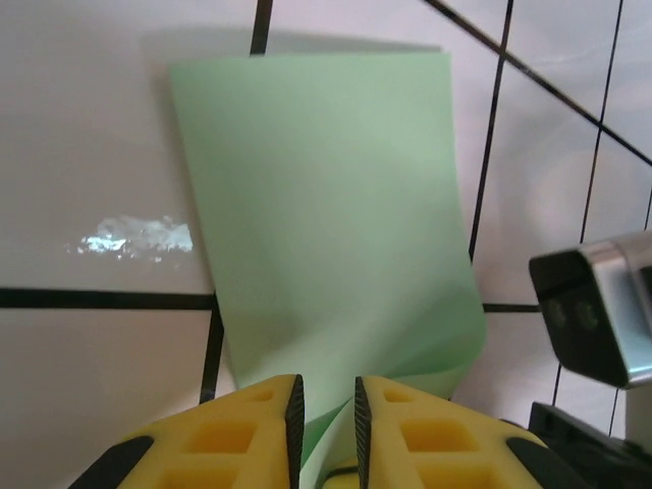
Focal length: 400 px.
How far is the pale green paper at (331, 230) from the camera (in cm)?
11.8
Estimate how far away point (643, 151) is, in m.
0.256
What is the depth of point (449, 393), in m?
0.151
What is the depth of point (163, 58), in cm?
8.4
